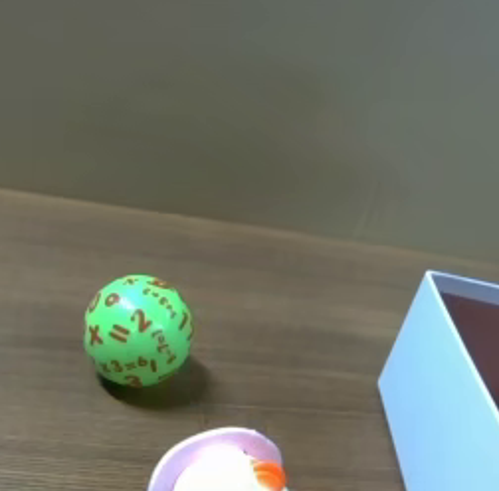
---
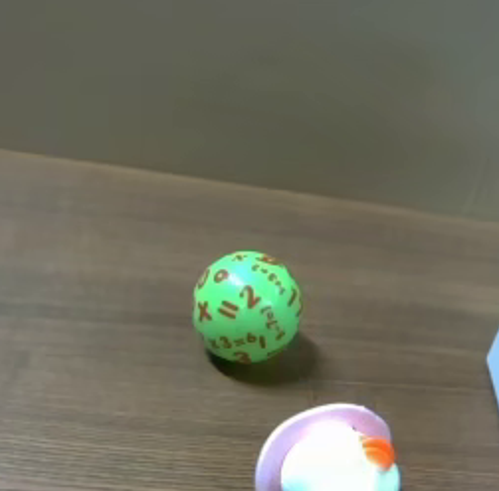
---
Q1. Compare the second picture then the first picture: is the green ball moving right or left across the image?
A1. Left.

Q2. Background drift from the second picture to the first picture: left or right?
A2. Left.

